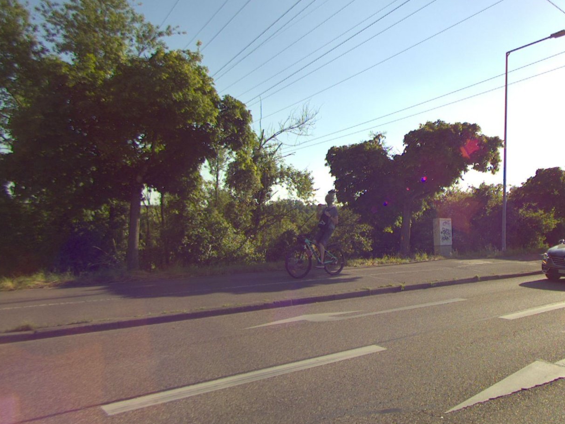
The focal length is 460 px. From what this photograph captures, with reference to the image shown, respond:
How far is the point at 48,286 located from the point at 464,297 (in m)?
7.95

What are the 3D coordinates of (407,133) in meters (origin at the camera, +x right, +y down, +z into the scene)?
(4.32, -2.61, 15.51)

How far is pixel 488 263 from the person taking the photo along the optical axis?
14243 mm

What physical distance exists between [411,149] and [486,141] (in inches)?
102

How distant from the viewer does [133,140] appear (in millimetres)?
12095

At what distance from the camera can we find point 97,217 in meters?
13.9

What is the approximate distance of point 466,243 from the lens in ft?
69.7

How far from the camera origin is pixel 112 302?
7.93 metres

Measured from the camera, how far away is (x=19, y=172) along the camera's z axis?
9763mm

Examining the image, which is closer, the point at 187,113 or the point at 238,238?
the point at 187,113

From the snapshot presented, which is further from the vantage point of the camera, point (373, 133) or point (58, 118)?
point (373, 133)

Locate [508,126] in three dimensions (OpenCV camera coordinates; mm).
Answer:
(9635, -3505, 18738)

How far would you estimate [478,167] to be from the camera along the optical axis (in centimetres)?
1653

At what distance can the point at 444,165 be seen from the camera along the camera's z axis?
1492cm

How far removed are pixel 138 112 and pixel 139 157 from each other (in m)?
1.68

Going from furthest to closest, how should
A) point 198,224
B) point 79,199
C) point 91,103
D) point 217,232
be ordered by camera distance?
point 217,232 > point 198,224 > point 79,199 > point 91,103

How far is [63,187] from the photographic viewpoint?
33.2 ft

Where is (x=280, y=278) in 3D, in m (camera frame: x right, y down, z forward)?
(-0.01, 1.46, 10.55)

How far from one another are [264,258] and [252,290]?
5.48 meters

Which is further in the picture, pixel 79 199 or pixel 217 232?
pixel 217 232

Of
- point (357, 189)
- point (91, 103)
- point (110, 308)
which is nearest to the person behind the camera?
point (110, 308)

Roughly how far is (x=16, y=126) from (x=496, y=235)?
19817 mm

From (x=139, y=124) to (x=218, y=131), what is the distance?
63.5 inches
